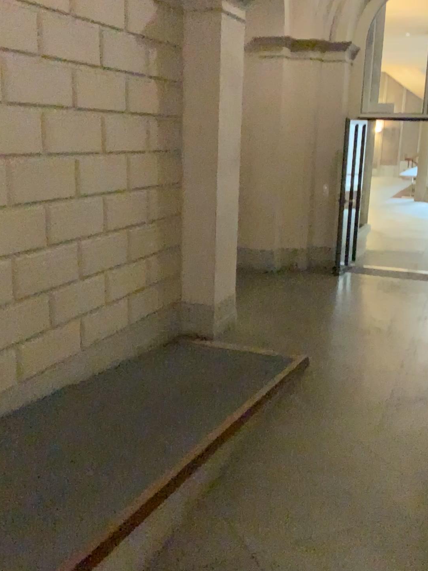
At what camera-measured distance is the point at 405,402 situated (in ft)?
15.0

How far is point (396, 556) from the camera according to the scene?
2935mm

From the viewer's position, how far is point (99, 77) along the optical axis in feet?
14.3

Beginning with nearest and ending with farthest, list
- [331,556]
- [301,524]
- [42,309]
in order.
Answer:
1. [331,556]
2. [301,524]
3. [42,309]

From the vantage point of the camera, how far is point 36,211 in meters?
3.86

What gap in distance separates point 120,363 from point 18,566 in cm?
259

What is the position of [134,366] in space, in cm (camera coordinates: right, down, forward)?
(-60, 61, 483)

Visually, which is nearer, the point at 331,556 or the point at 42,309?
the point at 331,556

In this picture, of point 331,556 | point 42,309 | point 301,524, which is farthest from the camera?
point 42,309

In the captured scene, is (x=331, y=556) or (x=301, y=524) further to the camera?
(x=301, y=524)

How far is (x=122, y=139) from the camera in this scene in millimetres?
4718

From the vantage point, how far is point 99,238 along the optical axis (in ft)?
14.9

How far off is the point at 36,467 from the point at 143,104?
9.82 ft

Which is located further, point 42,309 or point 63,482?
point 42,309

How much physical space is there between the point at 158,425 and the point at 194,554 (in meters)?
0.95

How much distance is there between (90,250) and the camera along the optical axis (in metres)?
4.46

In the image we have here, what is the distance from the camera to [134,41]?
480cm

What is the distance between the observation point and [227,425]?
12.7 feet

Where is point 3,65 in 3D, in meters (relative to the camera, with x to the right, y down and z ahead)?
(-1.14, -1.19, 3.46)

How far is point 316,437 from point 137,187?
234 cm

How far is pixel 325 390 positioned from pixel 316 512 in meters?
1.59

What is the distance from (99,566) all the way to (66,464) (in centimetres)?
83

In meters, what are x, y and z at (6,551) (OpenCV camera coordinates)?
(-0.78, 1.00, 2.41)
